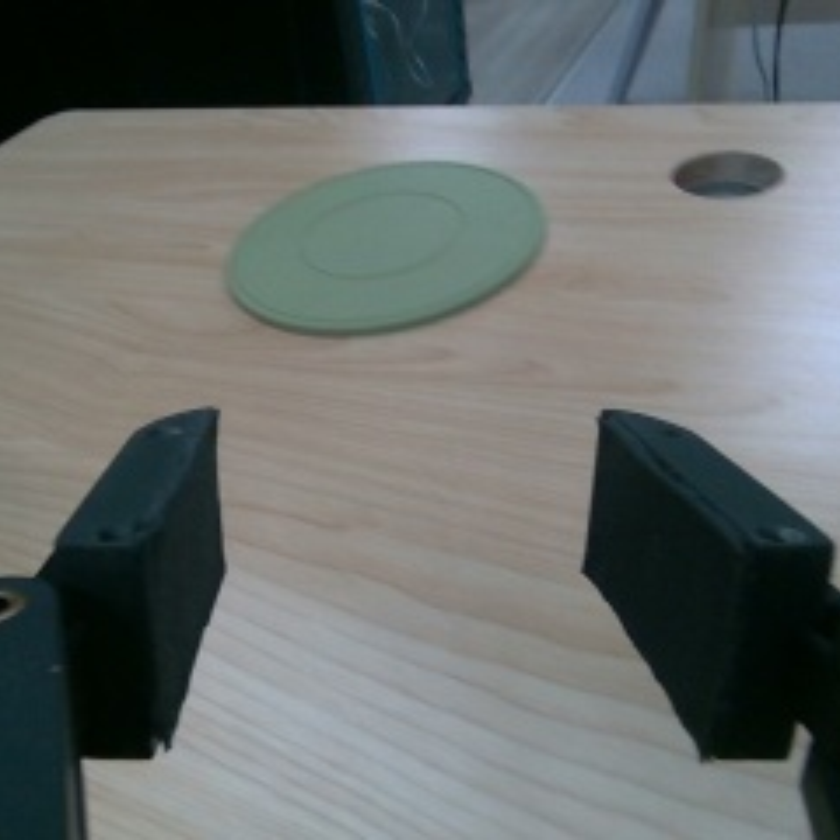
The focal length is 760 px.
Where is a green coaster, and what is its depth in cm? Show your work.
Position in the image: (393, 243)
Endpoints: (229, 286), (542, 208)
Apparent size = √((542 - 229)² + (286 - 208)²) = 323 px
Actual size ≈ 15.8 cm
Distance = focal length × actual size / apparent size = 760 × 15.8 / 323 = 37.2 cm
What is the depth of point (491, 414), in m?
0.279
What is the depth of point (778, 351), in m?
0.274
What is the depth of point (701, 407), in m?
0.261
